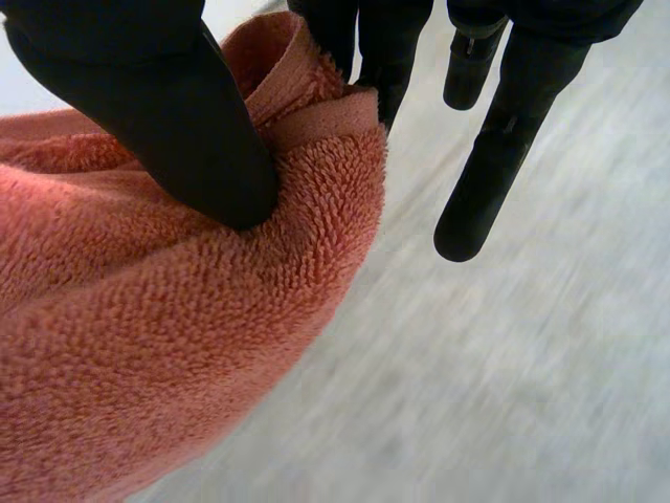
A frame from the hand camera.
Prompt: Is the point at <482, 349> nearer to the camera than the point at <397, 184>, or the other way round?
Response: The point at <482, 349> is closer.

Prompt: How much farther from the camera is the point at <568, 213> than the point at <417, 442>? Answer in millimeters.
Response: 96 mm, approximately.

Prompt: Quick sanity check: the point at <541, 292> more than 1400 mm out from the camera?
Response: No

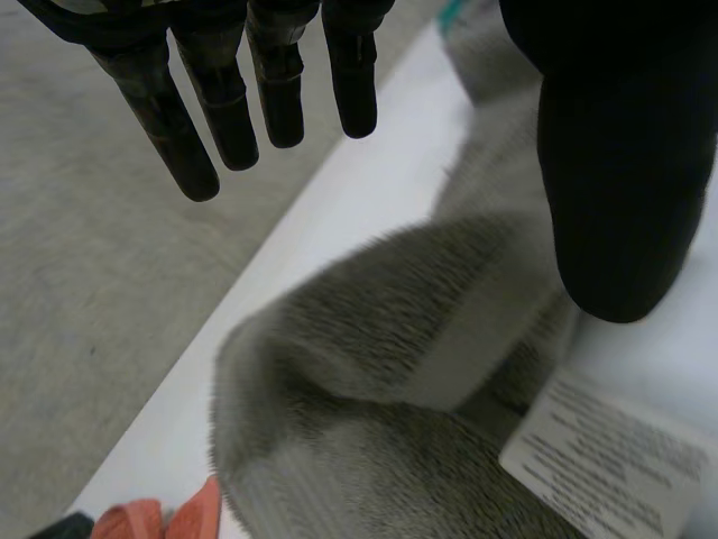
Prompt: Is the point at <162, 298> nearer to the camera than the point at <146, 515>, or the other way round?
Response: The point at <146, 515> is closer.

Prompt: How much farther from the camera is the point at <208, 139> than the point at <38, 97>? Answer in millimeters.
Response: 112 mm, approximately.

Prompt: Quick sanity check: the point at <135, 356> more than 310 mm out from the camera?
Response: Yes

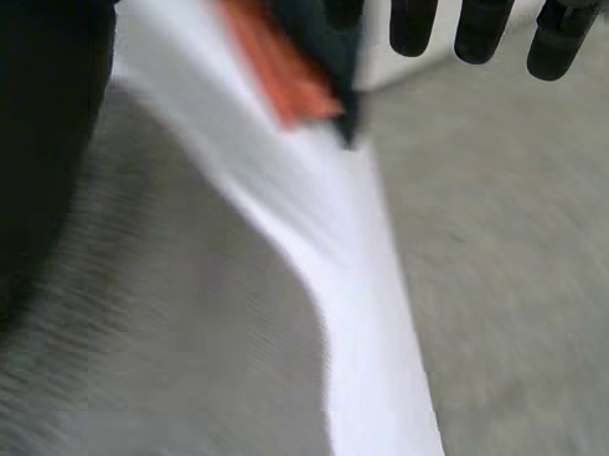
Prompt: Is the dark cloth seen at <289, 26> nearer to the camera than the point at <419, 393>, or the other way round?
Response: The dark cloth seen at <289, 26> is closer.

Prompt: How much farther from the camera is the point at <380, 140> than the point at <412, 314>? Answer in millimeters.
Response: 165 mm, approximately.

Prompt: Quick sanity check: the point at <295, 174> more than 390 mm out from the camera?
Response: Yes

